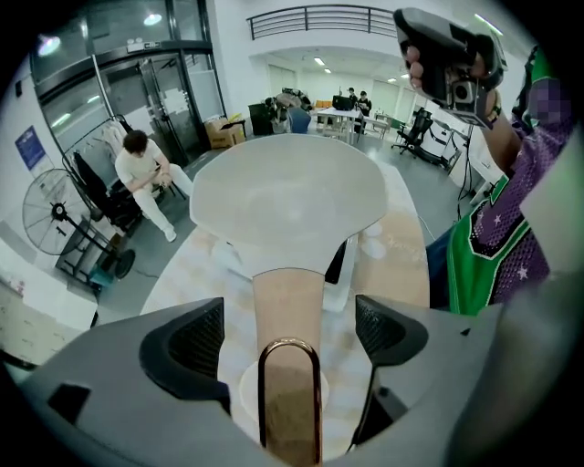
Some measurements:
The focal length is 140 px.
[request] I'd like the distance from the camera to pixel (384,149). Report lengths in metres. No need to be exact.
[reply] Approx. 2.77 m.
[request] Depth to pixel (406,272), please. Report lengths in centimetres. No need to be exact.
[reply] Approx. 29 cm.
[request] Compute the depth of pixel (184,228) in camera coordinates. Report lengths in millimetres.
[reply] Approx. 1507 mm.
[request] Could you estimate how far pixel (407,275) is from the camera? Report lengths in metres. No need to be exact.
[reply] Approx. 0.28 m.
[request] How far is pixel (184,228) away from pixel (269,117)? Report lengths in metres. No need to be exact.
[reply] Approx. 3.65 m.
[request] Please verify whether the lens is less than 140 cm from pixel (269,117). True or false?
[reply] False.
